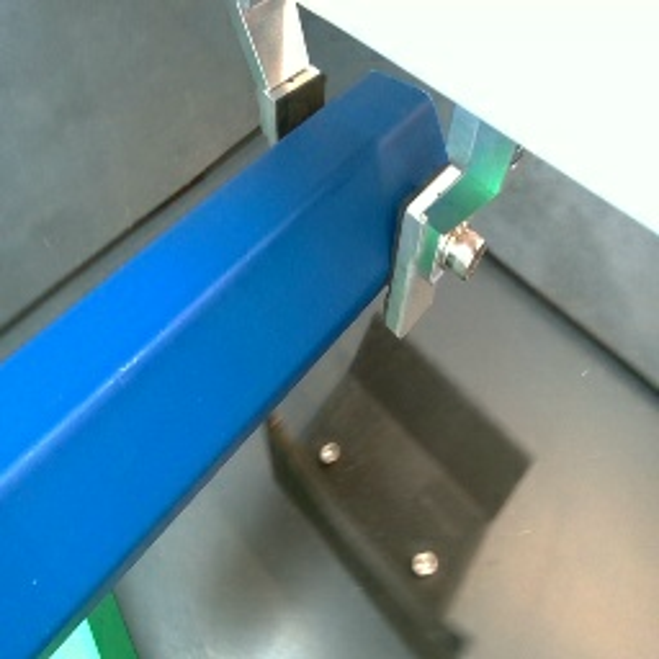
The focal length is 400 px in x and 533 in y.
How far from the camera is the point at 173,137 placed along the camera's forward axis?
360mm

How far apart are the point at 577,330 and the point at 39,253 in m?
0.43

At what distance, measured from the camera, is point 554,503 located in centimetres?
26.4

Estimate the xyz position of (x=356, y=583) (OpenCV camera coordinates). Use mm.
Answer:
(21, 113, 242)

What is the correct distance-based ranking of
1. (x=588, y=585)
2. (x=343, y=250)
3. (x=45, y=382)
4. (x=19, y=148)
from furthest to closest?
(x=19, y=148)
(x=588, y=585)
(x=343, y=250)
(x=45, y=382)

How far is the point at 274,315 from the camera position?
11.4 centimetres

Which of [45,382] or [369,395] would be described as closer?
[45,382]

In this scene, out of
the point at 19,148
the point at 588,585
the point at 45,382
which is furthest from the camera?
the point at 19,148

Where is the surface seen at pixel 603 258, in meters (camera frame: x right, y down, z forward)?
(0.215, -0.042, 0.304)

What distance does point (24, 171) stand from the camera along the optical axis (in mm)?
302

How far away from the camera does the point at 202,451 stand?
0.11 metres

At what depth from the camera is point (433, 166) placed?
139mm

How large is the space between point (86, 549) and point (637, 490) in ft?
1.06

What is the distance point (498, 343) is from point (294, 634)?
215 mm

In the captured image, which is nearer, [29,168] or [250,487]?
[250,487]

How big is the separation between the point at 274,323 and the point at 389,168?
5.3 cm

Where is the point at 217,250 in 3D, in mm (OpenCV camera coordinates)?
(-28, -17, 110)

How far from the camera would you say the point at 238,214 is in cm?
11.6

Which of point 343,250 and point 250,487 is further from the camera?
point 250,487

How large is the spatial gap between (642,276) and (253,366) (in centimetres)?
31.5

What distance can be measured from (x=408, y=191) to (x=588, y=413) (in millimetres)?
242

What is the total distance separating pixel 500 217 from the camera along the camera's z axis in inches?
13.23

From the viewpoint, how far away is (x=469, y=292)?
0.34 m
